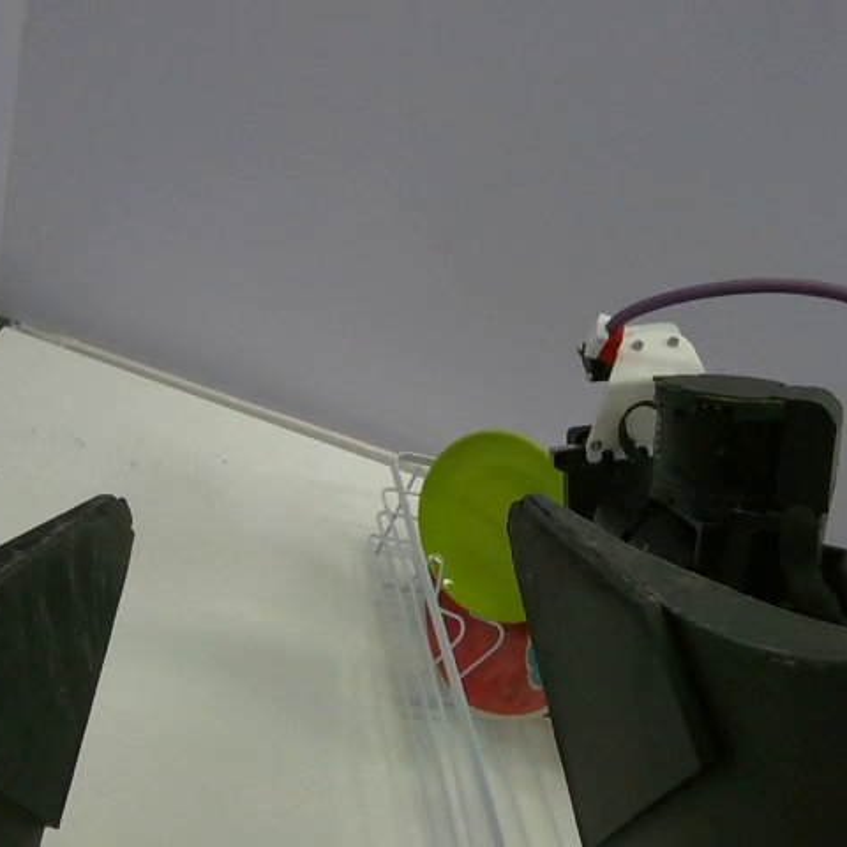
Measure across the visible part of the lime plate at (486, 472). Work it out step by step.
Real span ≈ 14.2 cm
Opposite edges: (458, 602), (511, 432)
Span in pixels = √((511 − 458)² + (602 − 432)²) = 178 px
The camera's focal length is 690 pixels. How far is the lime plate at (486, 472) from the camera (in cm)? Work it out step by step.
Distance from the camera = focal length × real span ÷ span in pixels = 690 × 14.2 ÷ 178 = 55.0 cm
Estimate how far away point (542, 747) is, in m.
0.574
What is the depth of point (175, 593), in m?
0.544
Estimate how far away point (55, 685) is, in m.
0.113
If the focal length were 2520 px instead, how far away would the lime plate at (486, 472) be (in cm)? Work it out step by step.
Distance from the camera = focal length × real span ÷ span in pixels = 2520 × 14.2 ÷ 178 = 201.0 cm
